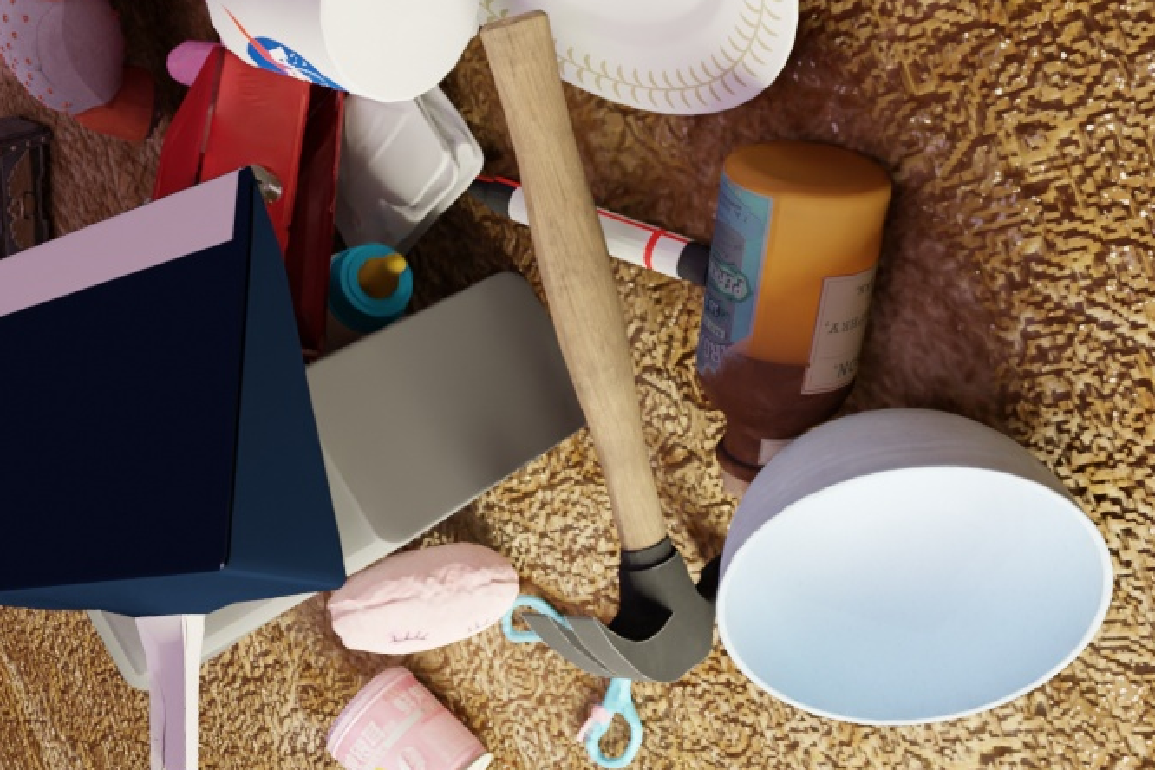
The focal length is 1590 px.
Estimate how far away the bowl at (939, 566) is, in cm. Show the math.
Edges: (718, 573), (1113, 571)
Physical span ≈ 16.4 cm
Span in pixels = √((1113 - 718)² + (573 - 571)²) = 395 px
Depth = focal length × physical span / span in pixels = 1590 × 16.4 / 395 = 66.0 cm
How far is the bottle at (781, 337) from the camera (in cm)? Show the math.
Edges: (800, 140), (741, 492)
Physical span ≈ 15.3 cm
Span in pixels = √((800 - 741)² + (492 - 140)²) = 357 px
Depth = focal length × physical span / span in pixels = 1590 × 15.3 / 357 = 68.1 cm
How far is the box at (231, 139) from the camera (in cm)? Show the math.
Edges: (332, 92), (308, 355)
Physical span ≈ 13.7 cm
Span in pixels = √((332 - 308)² + (355 - 92)²) = 264 px
Depth = focal length × physical span / span in pixels = 1590 × 13.7 / 264 = 82.5 cm
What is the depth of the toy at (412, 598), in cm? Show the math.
Edges: (330, 622), (517, 575)
Physical span ≈ 10.6 cm
Span in pixels = √((517 - 330)² + (622 - 575)²) = 193 px
Depth = focal length × physical span / span in pixels = 1590 × 10.6 / 193 = 87.3 cm
